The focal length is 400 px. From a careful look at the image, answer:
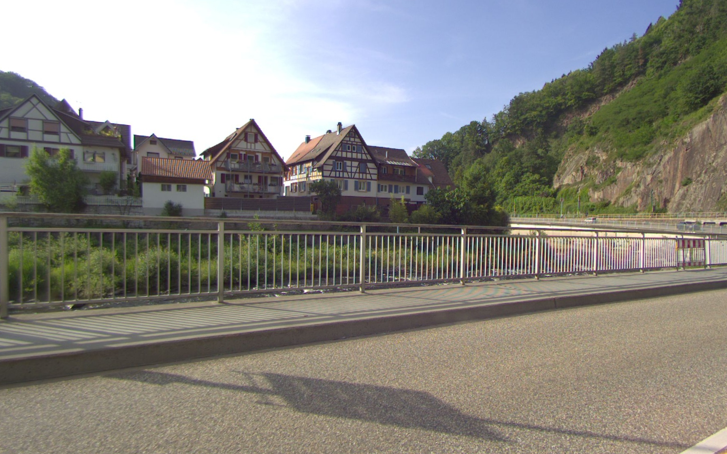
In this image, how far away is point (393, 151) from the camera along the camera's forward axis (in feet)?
208

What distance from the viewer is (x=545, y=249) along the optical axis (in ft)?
31.7

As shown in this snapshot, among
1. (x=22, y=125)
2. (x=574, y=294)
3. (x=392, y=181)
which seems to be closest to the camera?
(x=574, y=294)

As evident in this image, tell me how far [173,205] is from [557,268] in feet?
139

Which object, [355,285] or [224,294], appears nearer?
[224,294]

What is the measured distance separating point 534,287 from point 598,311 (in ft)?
4.33

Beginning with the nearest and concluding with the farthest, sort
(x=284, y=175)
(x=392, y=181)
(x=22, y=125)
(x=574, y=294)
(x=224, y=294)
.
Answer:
(x=224, y=294), (x=574, y=294), (x=22, y=125), (x=392, y=181), (x=284, y=175)

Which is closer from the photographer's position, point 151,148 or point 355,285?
point 355,285

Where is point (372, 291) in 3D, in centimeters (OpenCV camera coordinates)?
(15, 112, 715)

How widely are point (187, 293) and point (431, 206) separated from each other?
169ft

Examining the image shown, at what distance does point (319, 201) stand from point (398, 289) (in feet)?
155

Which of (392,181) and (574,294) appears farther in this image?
(392,181)

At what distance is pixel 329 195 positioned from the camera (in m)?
50.7

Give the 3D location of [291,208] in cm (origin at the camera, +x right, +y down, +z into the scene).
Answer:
(-899, -226, 4994)

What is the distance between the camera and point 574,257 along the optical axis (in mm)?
10241

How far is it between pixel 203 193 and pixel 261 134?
39.9ft

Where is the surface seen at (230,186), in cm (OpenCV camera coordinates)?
(-1744, -510, 5267)

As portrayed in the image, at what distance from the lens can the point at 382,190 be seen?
60.9 metres

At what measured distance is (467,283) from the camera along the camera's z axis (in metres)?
8.28

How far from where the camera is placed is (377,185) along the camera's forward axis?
198 feet

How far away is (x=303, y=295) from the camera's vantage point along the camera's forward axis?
6.74 meters

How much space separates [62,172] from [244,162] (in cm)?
1898

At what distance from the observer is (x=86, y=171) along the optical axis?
1764 inches
